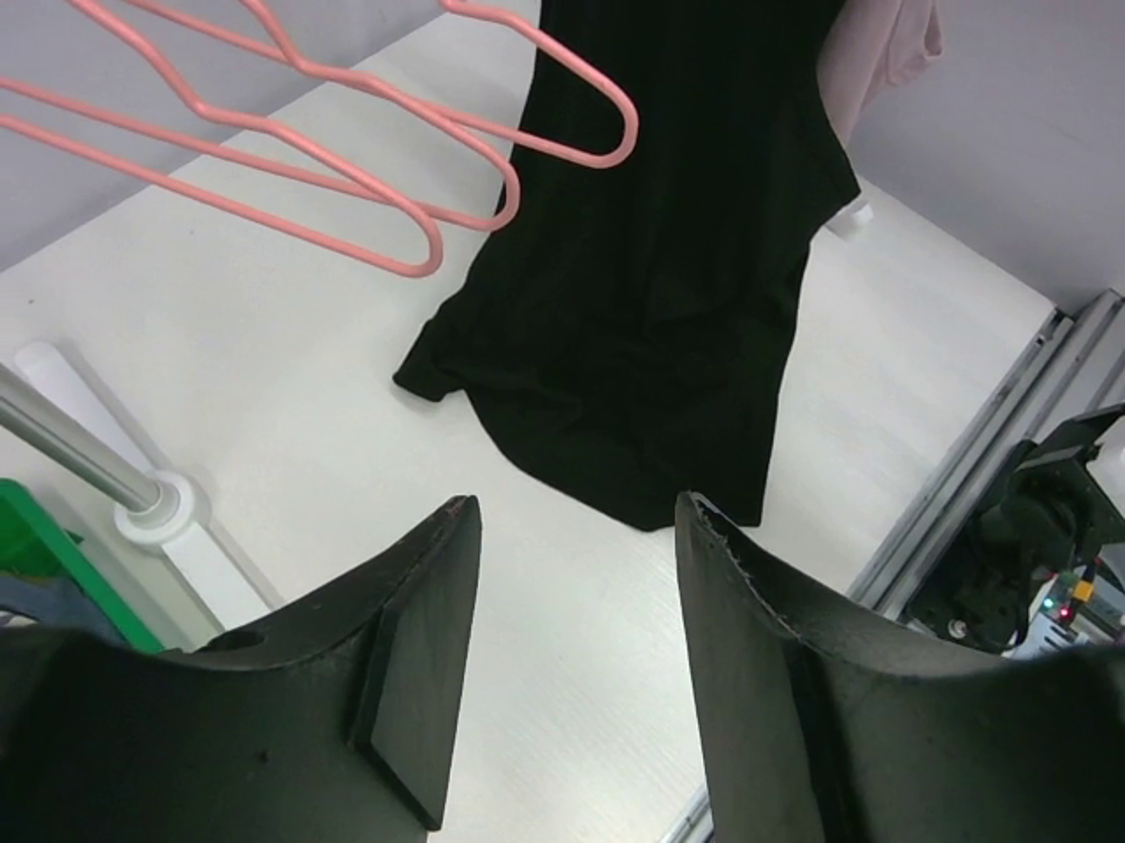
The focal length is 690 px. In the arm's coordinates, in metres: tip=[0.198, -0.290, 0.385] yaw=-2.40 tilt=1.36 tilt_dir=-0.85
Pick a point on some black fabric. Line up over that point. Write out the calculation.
Black fabric: at (616, 338)
Spot straight below the gripper: (543, 697)
Error right in the picture ≈ 0.055 m
Error up in the picture ≈ 0.282 m
Picture right, in the arm's axes = (cos(yaw), sin(yaw)) = (cos(-2.40), sin(-2.40)) = (-0.737, -0.675)
Picture up, in the arm's axes = (-sin(yaw), cos(yaw)) = (0.675, -0.737)
Move = error right · picture right + error up · picture up = 0.055 · (-0.737, -0.675) + 0.282 · (0.675, -0.737) = (0.150, -0.245) m
Target = tip + move = (0.198, -0.290) + (0.150, -0.245) = (0.348, -0.535) m
Distance to move = √(0.150² + (-0.245)²) = 0.287 m
Lined up before moving (within 0.02 m)? 0.287 ≥ 0.02, so no
